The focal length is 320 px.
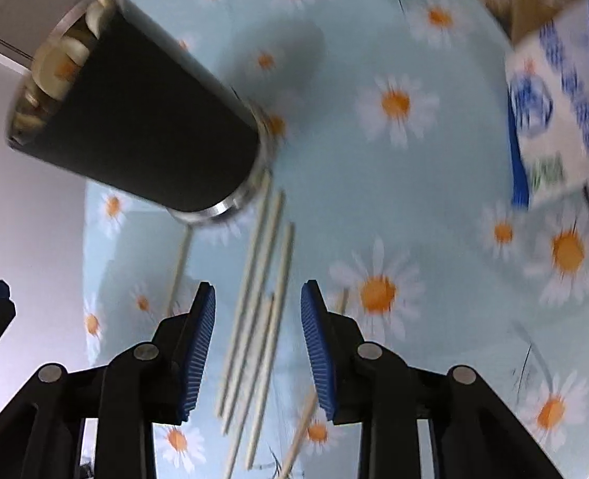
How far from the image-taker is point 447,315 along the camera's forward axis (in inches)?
7.13

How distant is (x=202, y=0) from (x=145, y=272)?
1.132 feet

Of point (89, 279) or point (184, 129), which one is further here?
point (89, 279)

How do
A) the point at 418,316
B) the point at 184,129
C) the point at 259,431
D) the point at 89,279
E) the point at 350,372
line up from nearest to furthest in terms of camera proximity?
the point at 350,372, the point at 184,129, the point at 418,316, the point at 259,431, the point at 89,279

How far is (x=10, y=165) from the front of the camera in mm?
990

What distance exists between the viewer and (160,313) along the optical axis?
0.260m

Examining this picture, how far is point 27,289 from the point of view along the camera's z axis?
3.336 ft

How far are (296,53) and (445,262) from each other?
0.689 ft

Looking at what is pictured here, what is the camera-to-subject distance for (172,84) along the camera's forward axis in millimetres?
148

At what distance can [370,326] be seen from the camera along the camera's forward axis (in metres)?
0.198

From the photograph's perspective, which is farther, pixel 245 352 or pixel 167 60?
pixel 245 352

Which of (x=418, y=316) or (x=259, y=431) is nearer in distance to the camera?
(x=418, y=316)

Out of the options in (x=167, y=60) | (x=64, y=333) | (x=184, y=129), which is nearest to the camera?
(x=167, y=60)

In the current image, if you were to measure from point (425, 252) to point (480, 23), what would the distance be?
0.641ft

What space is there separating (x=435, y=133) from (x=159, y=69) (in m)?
0.178

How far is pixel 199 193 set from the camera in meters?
0.217

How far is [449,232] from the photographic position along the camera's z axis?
18.8 centimetres

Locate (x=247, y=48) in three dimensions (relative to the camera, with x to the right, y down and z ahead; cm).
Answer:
(-4.3, -18.6, 27.5)

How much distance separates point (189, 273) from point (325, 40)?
233 millimetres

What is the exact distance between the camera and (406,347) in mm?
187

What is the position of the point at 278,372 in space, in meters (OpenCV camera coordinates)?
(-0.009, 0.093, 0.214)

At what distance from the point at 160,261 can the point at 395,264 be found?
0.641 feet

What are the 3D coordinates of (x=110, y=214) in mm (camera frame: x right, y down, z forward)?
(-198, -25, 309)
